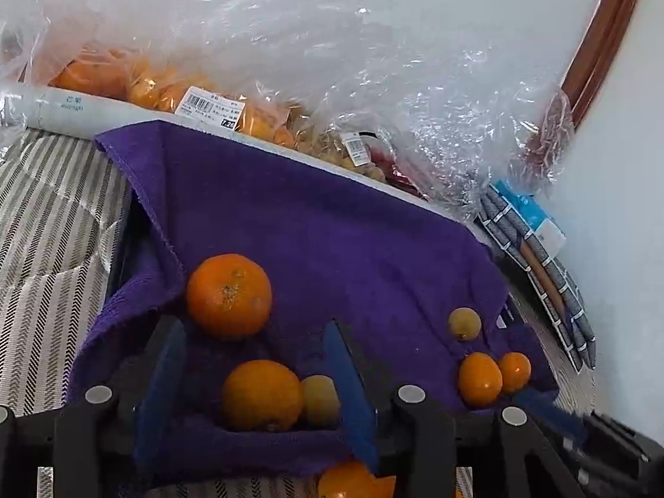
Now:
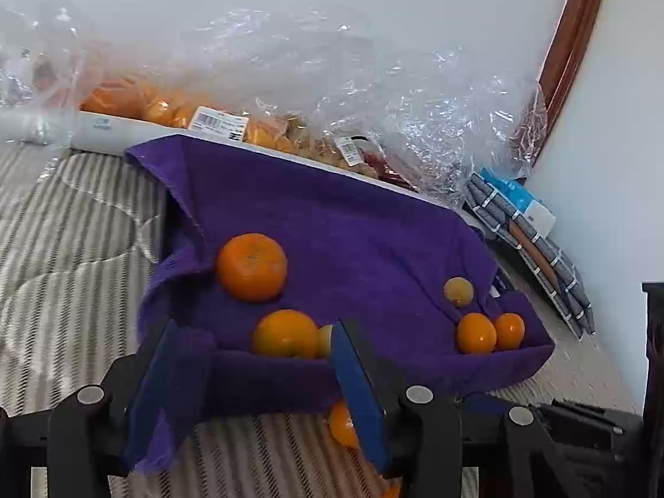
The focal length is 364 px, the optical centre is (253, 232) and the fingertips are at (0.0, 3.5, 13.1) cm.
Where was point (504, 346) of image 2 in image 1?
[509, 391]
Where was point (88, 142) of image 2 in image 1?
[56, 124]
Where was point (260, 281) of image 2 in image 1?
[237, 317]
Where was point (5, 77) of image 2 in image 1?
out of view
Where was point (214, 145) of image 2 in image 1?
[200, 135]
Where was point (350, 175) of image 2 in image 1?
[356, 179]
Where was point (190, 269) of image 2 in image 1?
[153, 297]
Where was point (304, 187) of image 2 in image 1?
[302, 190]
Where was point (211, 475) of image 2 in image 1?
out of view
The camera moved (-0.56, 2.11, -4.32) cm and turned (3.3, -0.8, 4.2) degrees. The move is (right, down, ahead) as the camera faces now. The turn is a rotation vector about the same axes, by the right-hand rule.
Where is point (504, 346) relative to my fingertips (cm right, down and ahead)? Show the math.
In image 1: (509, 391)
Lens distortion: too large to triangulate
Depth by eye ≈ 24.2 cm
Right of the camera ≈ 21.2 cm
Down from the camera ≈ 9.6 cm
From the fingertips = (right, down, depth) - fingertips = (21.2, 9.6, 24.2) - (0.0, 3.5, 13.1) = (21.2, 6.1, 11.1) cm
Between the fingers? no
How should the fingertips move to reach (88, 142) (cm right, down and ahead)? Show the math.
In image 1: (56, 124)
Lens distortion: too large to triangulate
Depth by eye ≈ 28.5 cm
Right of the camera ≈ -14.3 cm
Down from the camera ≈ -7.7 cm
From the fingertips = (right, down, depth) - fingertips = (-14.3, -7.7, 28.5) - (0.0, 3.5, 13.1) = (-14.3, -11.2, 15.4) cm
Between the fingers? no
